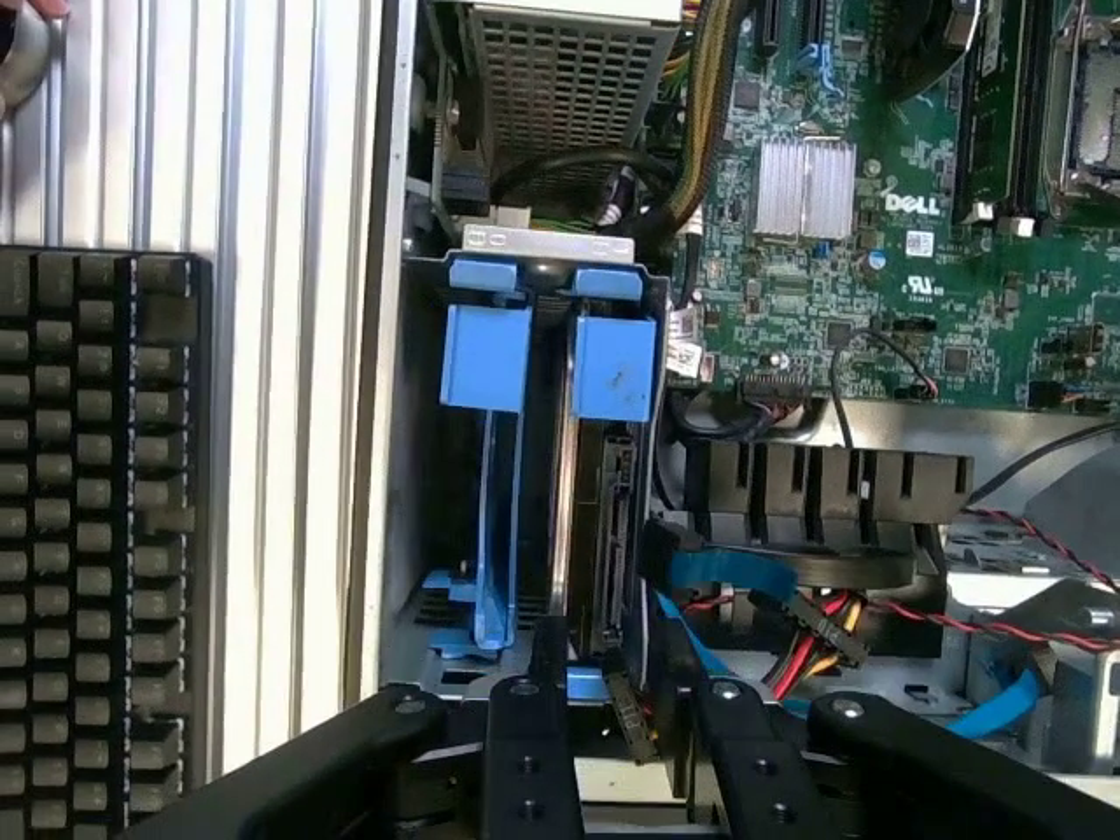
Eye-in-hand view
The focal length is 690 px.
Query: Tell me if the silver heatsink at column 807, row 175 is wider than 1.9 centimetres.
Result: yep
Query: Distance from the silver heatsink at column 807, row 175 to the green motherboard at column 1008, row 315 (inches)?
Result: 5 inches
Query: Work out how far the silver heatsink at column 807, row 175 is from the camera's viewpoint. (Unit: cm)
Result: 31 centimetres
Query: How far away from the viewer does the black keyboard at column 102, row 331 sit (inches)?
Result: 12 inches
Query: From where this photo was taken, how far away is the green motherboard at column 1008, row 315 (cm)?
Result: 33 centimetres
